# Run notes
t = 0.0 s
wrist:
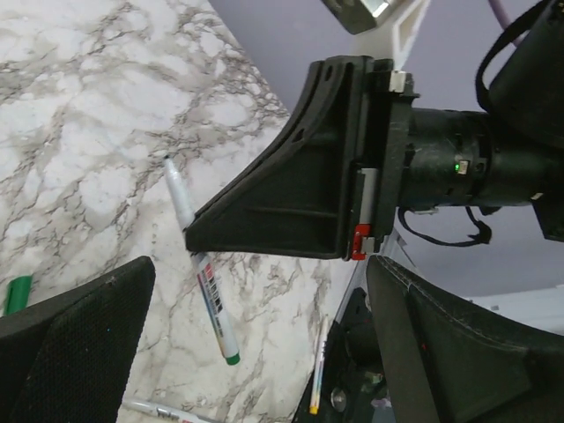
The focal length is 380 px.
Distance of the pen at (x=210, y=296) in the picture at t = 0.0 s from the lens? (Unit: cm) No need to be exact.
Somewhere near 21cm.
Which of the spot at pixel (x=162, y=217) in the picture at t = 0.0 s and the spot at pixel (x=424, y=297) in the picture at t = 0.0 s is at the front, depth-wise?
The spot at pixel (x=424, y=297) in the picture at t = 0.0 s is nearer.
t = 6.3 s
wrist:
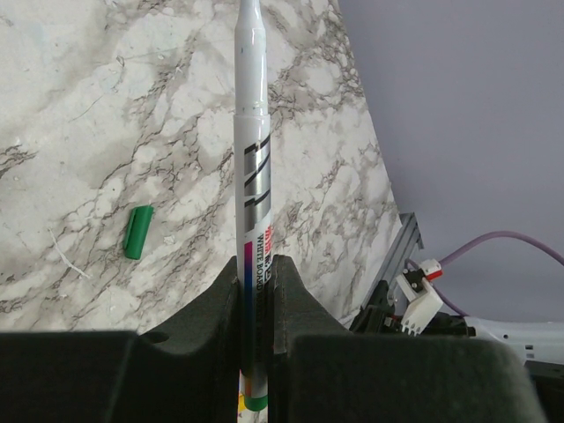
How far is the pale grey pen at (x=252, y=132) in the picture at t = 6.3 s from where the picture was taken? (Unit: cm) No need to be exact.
I'd say 10cm.
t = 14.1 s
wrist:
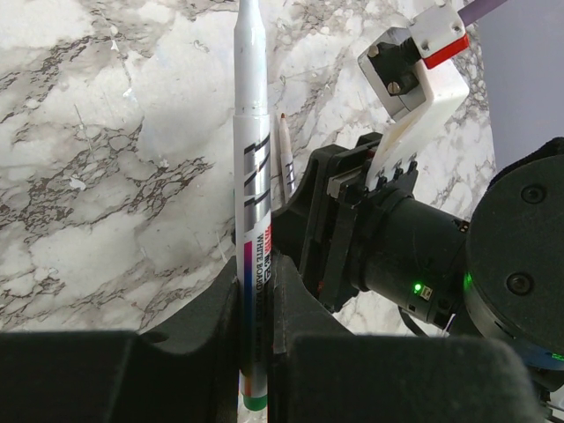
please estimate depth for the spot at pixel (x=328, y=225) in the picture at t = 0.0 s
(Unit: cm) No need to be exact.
I'd estimate 20cm.
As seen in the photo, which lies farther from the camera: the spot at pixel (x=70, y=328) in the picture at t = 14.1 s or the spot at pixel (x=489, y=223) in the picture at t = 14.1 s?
I'd go with the spot at pixel (x=70, y=328) in the picture at t = 14.1 s.
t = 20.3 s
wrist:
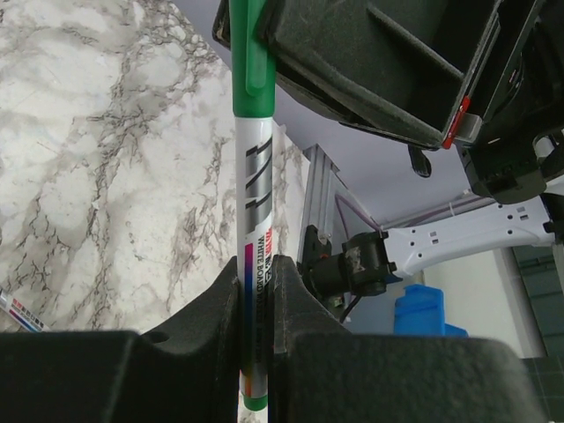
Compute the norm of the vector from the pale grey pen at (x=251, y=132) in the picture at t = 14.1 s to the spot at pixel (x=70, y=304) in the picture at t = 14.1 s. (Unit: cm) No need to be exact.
Approximately 18cm.
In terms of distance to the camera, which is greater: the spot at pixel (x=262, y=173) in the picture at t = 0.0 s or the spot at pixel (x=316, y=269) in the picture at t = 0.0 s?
The spot at pixel (x=316, y=269) in the picture at t = 0.0 s.
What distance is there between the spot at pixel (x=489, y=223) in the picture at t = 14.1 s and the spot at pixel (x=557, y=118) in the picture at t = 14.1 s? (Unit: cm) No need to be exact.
Straight line: 65cm.
